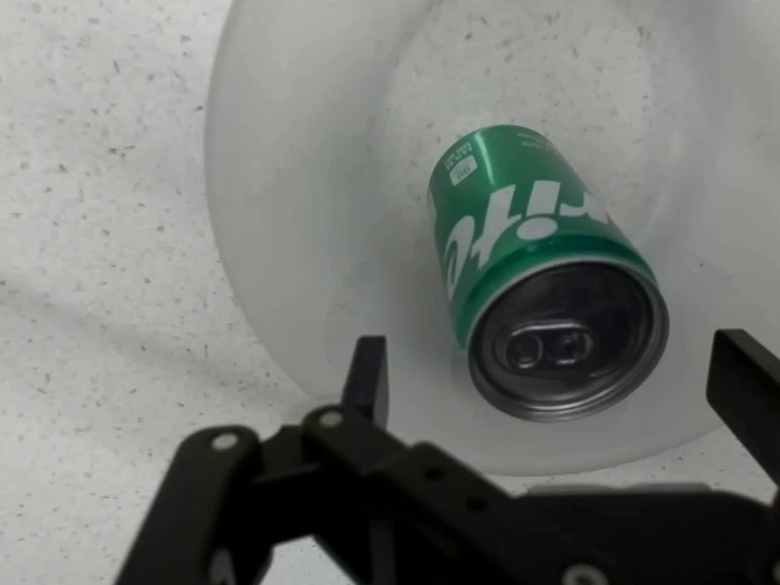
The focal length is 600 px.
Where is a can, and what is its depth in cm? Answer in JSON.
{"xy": [556, 301], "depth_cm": 15.3}
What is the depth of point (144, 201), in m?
0.23
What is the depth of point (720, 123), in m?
0.24
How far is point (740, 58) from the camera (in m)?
0.23
